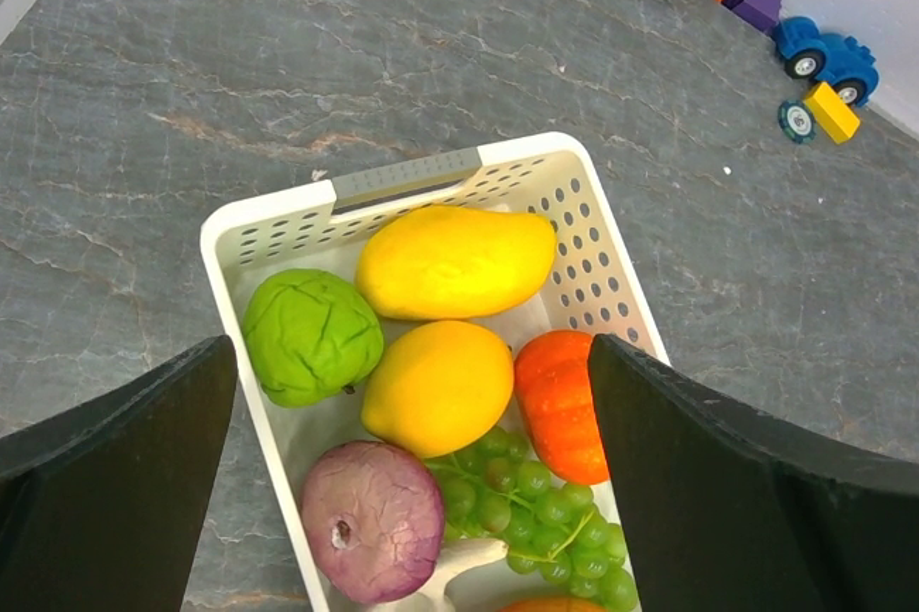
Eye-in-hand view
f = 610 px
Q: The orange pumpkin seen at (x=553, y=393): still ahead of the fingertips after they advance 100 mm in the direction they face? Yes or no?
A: No
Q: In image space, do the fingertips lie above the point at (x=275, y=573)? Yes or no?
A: Yes
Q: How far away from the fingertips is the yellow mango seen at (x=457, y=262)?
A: Around 179 mm
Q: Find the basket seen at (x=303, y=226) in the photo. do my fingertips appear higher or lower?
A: Lower
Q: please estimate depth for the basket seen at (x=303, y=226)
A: Around 303 mm
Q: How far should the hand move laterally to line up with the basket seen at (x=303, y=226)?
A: Left 55 mm
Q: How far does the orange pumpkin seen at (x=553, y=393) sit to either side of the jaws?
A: Right 70 mm
